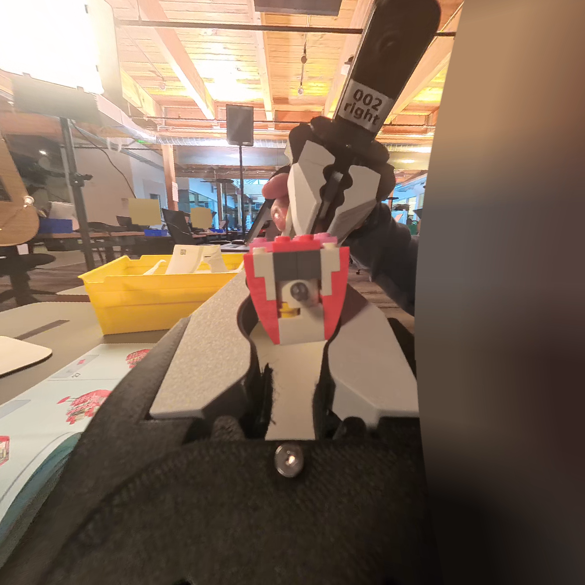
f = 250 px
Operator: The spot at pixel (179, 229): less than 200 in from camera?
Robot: yes
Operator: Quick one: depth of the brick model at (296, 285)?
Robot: 8.3 cm from the camera.
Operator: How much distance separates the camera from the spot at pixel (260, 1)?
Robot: Close to 191.0 cm.
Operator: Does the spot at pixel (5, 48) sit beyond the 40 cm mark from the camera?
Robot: yes
